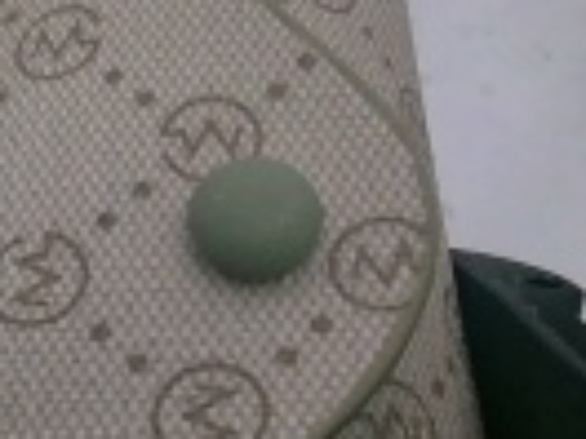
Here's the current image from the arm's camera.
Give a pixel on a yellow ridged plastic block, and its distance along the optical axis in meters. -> Not visible
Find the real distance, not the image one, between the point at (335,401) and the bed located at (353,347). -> Not in this picture
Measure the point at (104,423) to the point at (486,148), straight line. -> 0.256 metres
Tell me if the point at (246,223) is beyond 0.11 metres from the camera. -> No
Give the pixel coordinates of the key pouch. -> (197,361)
